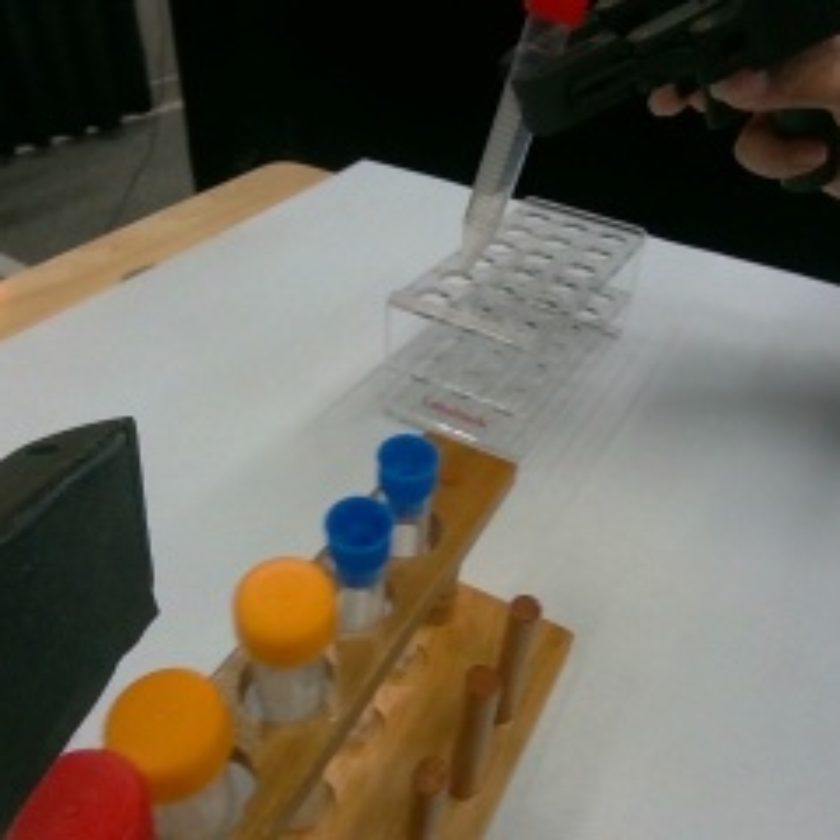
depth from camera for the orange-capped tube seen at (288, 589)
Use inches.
approx. 6.1 inches

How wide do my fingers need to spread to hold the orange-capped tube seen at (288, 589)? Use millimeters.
approx. 19 millimeters

